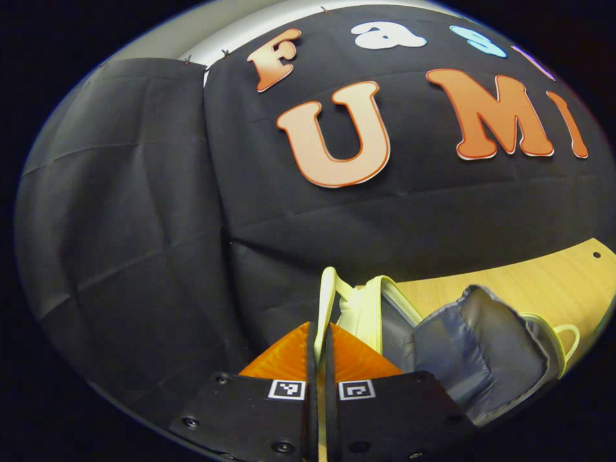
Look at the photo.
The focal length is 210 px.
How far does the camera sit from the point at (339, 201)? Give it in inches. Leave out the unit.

23.7

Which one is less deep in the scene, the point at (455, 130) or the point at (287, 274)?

point at (455, 130)

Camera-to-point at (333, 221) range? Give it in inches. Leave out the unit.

24.6

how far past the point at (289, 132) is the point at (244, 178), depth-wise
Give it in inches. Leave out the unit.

3.7

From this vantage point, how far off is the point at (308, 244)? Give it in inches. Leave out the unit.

26.5

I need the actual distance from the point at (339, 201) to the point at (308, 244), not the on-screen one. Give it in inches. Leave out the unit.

7.5

